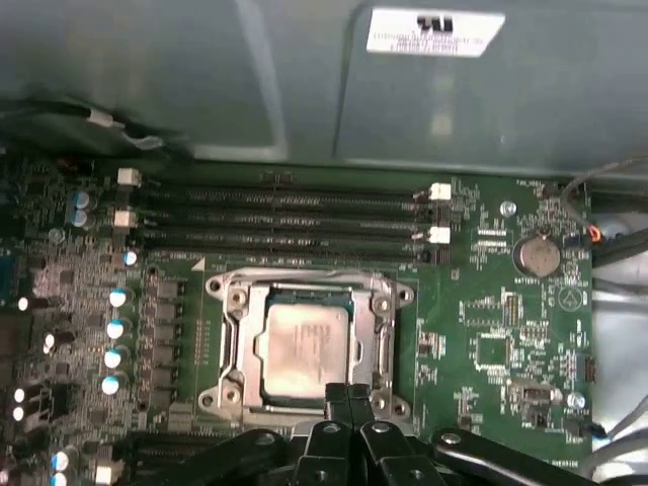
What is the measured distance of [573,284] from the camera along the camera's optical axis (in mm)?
203

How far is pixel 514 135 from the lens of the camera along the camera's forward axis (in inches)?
6.19

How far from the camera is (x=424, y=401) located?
19.7 centimetres

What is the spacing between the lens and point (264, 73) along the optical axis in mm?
122

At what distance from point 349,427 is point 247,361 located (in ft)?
0.295

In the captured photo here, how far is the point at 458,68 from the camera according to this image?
111mm

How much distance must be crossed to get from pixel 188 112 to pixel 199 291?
0.280ft

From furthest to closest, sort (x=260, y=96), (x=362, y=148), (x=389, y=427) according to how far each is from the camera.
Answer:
(x=362, y=148)
(x=260, y=96)
(x=389, y=427)

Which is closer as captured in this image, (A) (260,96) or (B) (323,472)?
(B) (323,472)

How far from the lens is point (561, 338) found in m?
0.200

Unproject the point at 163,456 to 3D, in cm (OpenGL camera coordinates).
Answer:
(-7.5, -9.9, -18.9)

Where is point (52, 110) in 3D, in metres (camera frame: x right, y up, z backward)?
(-0.101, 0.051, -0.149)

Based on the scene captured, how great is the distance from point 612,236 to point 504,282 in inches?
2.86

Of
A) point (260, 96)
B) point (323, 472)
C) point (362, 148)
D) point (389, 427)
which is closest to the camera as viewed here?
point (323, 472)

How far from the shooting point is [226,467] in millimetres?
93

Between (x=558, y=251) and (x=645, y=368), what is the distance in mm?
85

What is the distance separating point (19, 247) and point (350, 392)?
0.179 metres

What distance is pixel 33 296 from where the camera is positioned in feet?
0.648

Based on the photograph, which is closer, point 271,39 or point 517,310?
point 271,39

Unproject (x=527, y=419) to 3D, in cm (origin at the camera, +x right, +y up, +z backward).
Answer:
(10.2, -8.5, -19.7)

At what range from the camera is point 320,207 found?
0.202 metres

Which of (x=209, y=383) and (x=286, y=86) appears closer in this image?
(x=286, y=86)

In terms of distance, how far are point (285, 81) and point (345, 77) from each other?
0.76 inches
